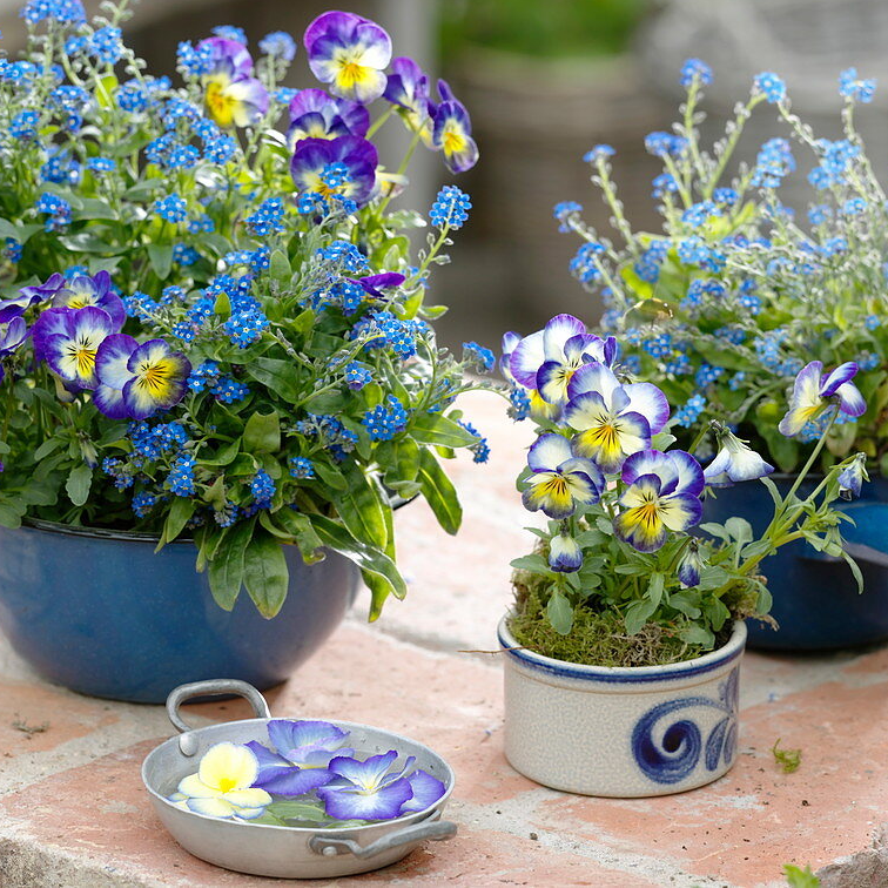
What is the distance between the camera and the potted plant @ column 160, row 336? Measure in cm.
about 121.8 centimetres
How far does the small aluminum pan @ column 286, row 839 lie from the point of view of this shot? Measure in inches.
about 44.3 inches
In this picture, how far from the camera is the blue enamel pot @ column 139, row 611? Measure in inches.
about 49.1 inches
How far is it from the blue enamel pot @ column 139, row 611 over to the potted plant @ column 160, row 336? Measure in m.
about 0.138 metres
